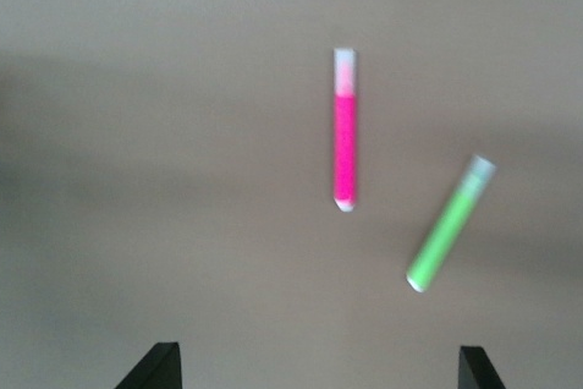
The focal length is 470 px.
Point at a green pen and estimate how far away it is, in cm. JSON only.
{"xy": [463, 201], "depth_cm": 40.1}
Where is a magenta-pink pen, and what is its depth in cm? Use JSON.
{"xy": [344, 55], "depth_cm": 37.2}
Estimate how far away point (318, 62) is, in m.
0.381
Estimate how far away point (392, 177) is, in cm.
40.7
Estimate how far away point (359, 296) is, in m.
0.444
